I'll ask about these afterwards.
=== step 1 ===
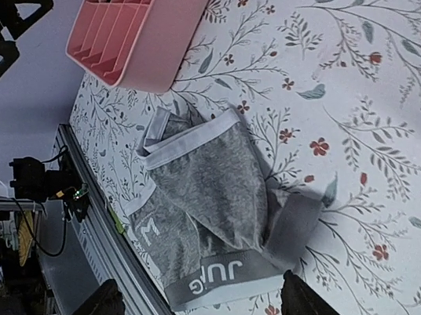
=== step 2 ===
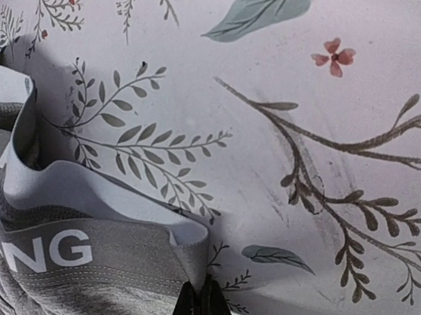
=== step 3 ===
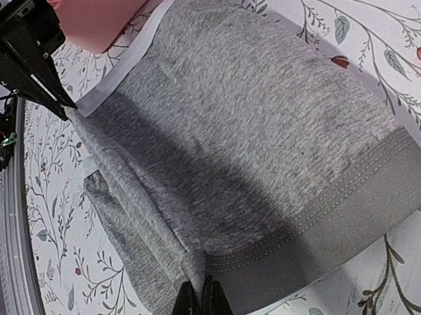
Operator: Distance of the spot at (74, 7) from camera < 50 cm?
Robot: yes
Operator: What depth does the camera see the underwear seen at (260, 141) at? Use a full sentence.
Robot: The picture puts the underwear seen at (260, 141) at a depth of 13.1 cm.
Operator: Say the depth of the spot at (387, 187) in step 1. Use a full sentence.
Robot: The spot at (387, 187) in step 1 lies at roughly 17.9 cm from the camera.
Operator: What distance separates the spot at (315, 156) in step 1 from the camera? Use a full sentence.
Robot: The picture puts the spot at (315, 156) in step 1 at a depth of 22.3 cm.
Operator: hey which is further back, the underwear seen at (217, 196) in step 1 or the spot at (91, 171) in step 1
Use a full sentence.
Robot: Checking the underwear seen at (217, 196) in step 1 against the spot at (91, 171) in step 1, the farther from the camera turns out to be the spot at (91, 171) in step 1.
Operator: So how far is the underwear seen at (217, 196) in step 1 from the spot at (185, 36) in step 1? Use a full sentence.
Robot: The Euclidean distance from the underwear seen at (217, 196) in step 1 to the spot at (185, 36) in step 1 measures 20.9 cm.
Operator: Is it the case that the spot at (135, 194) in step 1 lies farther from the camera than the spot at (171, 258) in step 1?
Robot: yes
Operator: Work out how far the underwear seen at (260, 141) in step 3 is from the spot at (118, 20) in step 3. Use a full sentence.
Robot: The Euclidean distance from the underwear seen at (260, 141) in step 3 to the spot at (118, 20) in step 3 measures 24.0 cm.
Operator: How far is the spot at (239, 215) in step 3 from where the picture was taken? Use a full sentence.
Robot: The camera's distance to the spot at (239, 215) in step 3 comes out to 12.9 cm.
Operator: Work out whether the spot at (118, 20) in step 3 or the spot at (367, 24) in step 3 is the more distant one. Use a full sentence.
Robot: Depth comparison of the spot at (118, 20) in step 3 and the spot at (367, 24) in step 3: the farther is the spot at (118, 20) in step 3.
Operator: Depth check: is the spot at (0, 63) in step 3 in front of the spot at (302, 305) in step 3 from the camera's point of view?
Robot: no
